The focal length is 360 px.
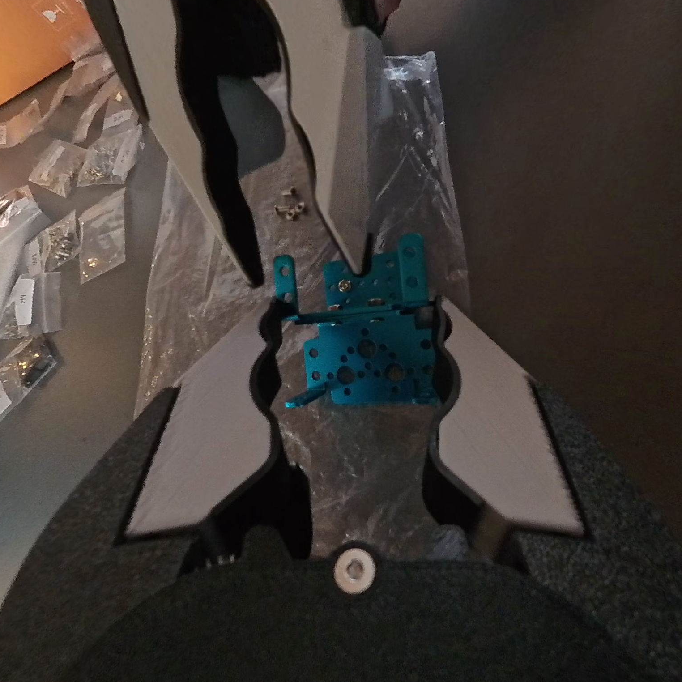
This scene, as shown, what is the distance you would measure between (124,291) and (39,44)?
260 millimetres

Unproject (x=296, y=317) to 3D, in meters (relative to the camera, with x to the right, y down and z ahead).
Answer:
(-0.016, -0.009, 0.135)

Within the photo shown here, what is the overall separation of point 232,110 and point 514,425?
14.4 cm

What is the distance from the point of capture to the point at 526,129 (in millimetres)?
156

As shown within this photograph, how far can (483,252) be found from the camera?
15.0cm

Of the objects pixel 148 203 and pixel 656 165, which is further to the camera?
pixel 148 203

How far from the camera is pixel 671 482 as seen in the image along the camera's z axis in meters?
0.109

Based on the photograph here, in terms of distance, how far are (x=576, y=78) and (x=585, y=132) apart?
0.029 metres

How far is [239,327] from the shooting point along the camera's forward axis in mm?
116

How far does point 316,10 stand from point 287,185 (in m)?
0.115

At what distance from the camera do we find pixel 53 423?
219 mm

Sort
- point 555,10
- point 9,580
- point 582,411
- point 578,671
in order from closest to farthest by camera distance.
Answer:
point 578,671 < point 582,411 < point 555,10 < point 9,580

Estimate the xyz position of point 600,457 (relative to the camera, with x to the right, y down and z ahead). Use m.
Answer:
(0.053, 0.023, 0.070)

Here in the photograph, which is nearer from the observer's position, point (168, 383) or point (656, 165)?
point (656, 165)

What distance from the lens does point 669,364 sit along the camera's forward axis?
0.117 meters

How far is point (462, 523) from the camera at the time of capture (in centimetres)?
6.9

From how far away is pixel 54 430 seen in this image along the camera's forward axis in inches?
8.55
